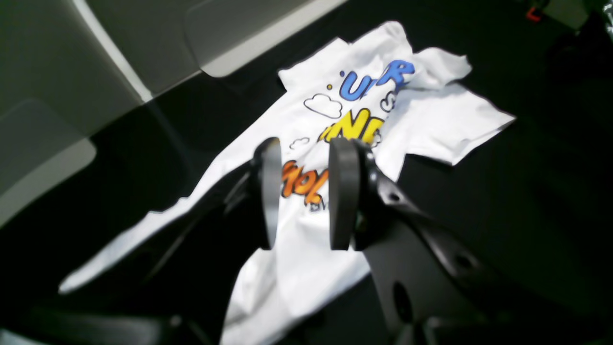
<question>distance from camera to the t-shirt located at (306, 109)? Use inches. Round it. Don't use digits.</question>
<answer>sixteen inches</answer>
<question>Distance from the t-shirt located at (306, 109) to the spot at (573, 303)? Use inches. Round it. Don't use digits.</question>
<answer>fifteen inches</answer>
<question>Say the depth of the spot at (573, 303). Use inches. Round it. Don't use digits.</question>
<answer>ten inches</answer>
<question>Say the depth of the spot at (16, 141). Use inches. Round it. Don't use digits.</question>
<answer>fourteen inches</answer>
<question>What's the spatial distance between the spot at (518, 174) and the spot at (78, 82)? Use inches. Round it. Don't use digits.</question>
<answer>twenty-five inches</answer>
